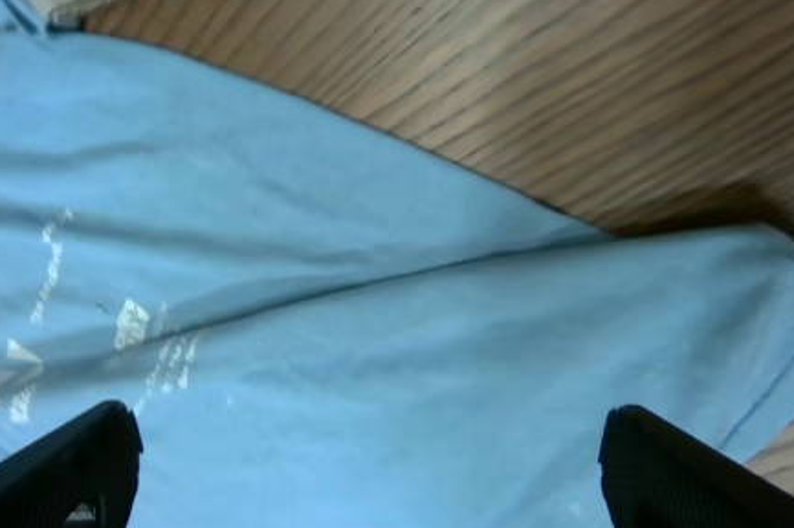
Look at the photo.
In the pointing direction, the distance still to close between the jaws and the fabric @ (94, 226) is 21.8 cm.
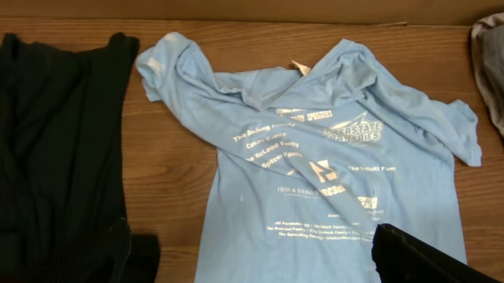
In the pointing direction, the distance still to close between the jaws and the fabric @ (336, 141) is 32.3 cm.
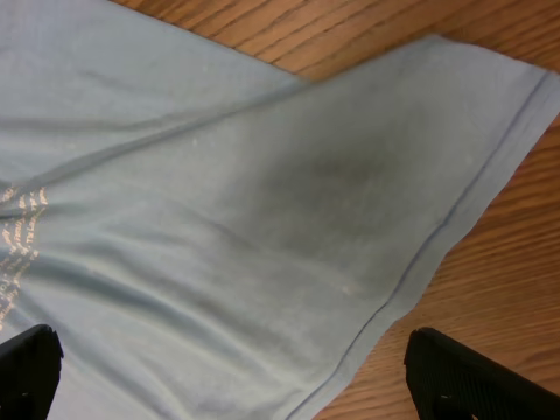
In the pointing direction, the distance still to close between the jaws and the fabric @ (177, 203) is 15.9 cm.
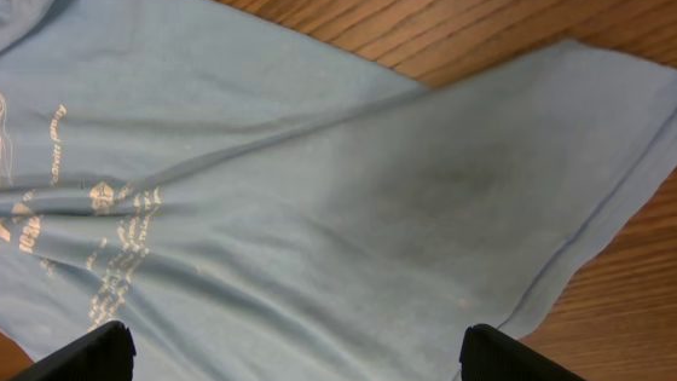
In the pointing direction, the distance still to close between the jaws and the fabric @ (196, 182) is 18.6 cm.
